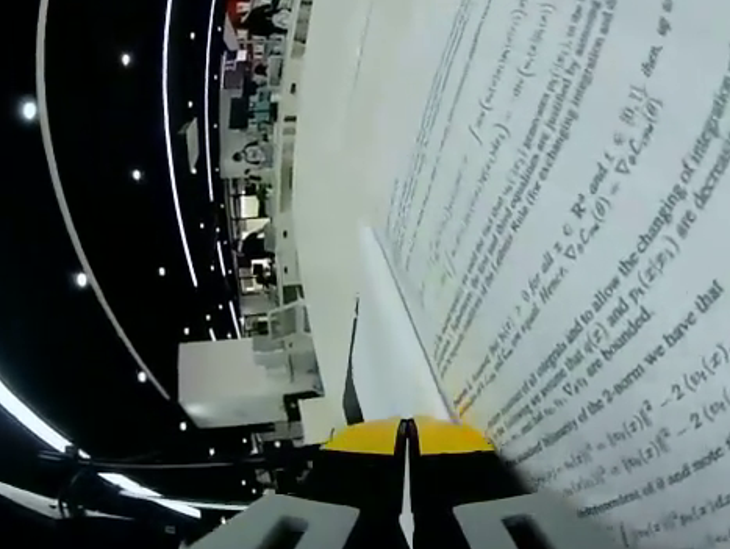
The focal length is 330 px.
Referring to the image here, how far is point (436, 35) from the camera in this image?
89 millimetres

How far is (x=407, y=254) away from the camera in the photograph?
0.421ft

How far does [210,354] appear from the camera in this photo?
170.72 inches

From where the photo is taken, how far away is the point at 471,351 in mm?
89

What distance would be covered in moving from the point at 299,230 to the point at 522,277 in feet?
2.383

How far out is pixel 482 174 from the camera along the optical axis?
76mm

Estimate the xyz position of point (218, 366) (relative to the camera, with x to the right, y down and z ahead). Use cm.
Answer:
(-209.0, 127.6, 419.5)

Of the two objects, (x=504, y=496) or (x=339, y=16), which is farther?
(x=339, y=16)

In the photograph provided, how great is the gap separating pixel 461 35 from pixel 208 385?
15.649 ft

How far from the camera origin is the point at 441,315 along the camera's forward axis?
0.104m

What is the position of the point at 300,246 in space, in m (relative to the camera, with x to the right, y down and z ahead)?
(-0.144, -0.063, 0.730)

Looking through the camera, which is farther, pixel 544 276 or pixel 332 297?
pixel 332 297

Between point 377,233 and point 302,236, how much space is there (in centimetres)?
53.8

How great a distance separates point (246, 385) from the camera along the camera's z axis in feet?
13.327

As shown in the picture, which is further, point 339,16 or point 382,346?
point 339,16

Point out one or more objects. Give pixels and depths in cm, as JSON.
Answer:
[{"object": "printed text", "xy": [624, 254], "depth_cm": 4.0}]

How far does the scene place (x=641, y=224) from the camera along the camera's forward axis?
3.6 centimetres

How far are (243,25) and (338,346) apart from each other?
4460 millimetres
